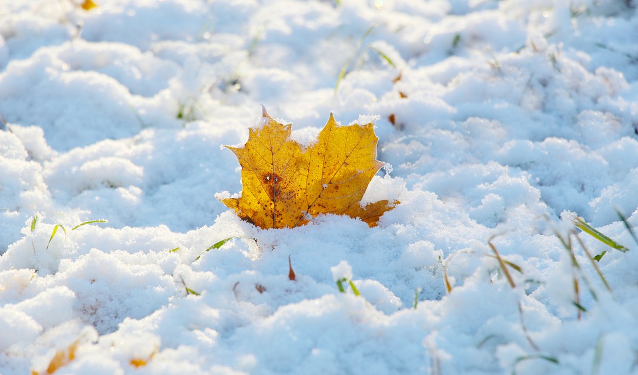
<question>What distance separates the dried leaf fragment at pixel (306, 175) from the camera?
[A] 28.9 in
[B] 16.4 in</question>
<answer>B</answer>
